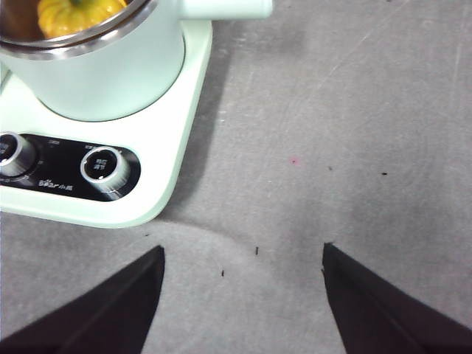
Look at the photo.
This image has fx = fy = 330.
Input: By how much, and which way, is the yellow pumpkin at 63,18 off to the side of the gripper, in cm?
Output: 15.5 left
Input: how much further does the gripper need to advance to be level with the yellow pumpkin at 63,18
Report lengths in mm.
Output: 214
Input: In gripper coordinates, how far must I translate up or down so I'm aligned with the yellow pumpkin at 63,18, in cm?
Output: 9.5 up
